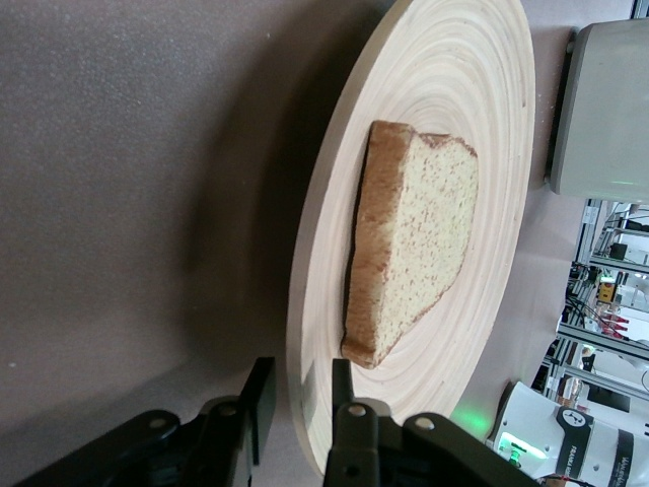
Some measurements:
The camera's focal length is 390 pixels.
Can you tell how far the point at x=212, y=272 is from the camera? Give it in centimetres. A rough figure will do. approximately 15 centimetres
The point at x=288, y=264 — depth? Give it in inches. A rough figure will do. approximately 7 inches
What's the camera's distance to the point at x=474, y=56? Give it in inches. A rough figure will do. approximately 9 inches
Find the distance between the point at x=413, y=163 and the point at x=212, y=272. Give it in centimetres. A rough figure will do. approximately 10 centimetres
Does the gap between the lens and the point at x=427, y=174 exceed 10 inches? no
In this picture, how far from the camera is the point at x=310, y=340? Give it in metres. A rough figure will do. approximately 0.15 metres
